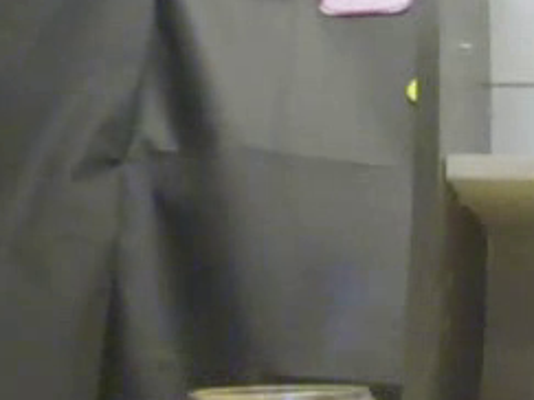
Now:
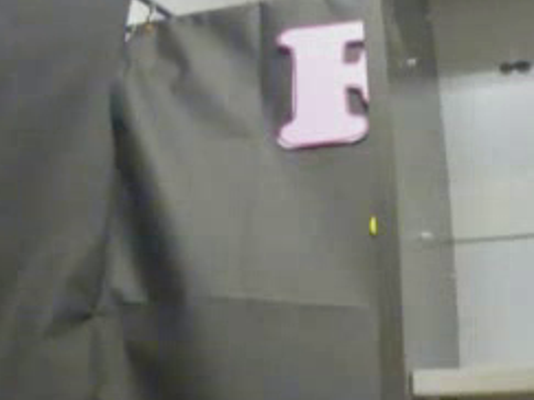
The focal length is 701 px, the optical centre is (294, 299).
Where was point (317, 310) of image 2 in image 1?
[349, 167]
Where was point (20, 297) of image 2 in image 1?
[52, 144]
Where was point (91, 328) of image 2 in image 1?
[119, 174]
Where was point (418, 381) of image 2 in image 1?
[450, 168]
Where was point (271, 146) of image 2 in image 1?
[313, 11]
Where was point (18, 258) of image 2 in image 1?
[53, 106]
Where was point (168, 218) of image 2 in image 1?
[205, 76]
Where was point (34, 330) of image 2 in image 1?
[62, 177]
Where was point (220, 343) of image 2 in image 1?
[249, 198]
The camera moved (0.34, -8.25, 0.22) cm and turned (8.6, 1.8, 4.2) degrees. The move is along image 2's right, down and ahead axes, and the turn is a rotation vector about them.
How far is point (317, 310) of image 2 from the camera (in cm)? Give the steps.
In image 1: (349, 167)
Lens distortion: too large to triangulate
Depth: about 100.6 cm
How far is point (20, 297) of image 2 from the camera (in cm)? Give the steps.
In image 1: (52, 144)
Lens distortion: too large to triangulate
Depth: about 99.3 cm
